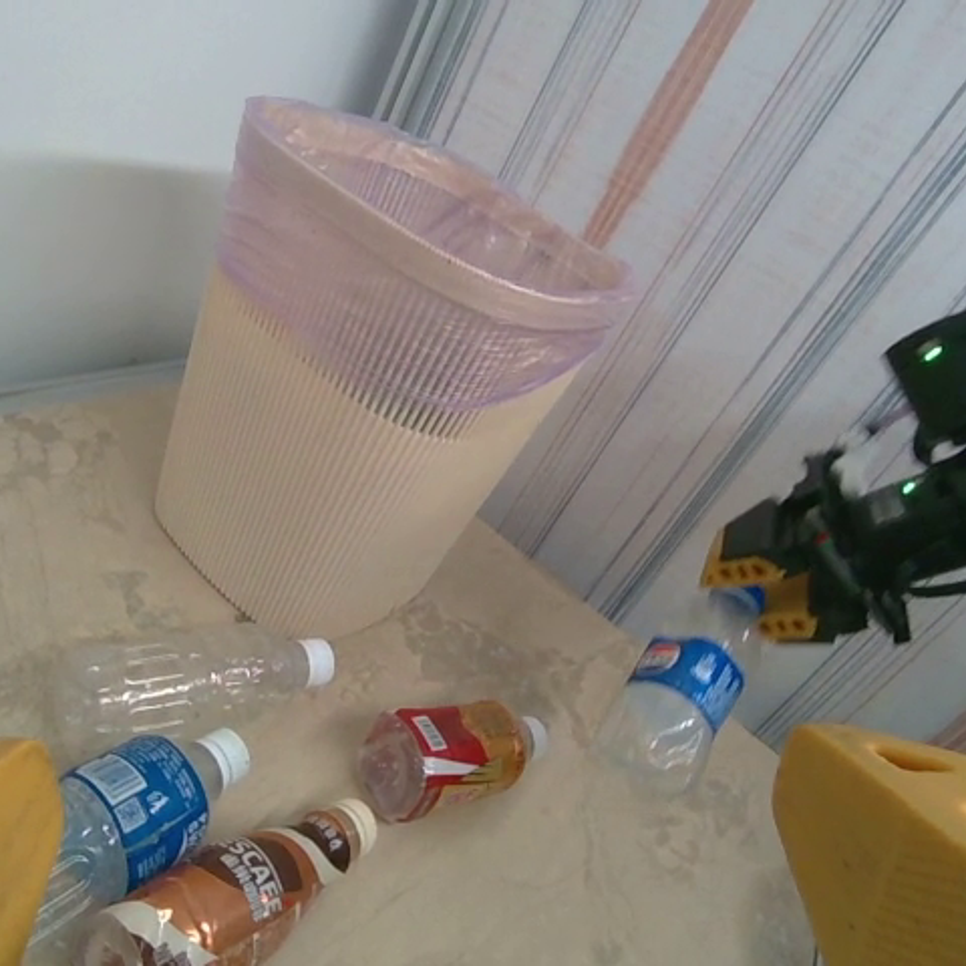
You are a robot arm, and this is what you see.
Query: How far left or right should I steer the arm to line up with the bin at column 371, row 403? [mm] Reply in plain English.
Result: It's 22 millimeters to the left.
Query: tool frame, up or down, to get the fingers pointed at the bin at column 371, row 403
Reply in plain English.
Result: Go down.
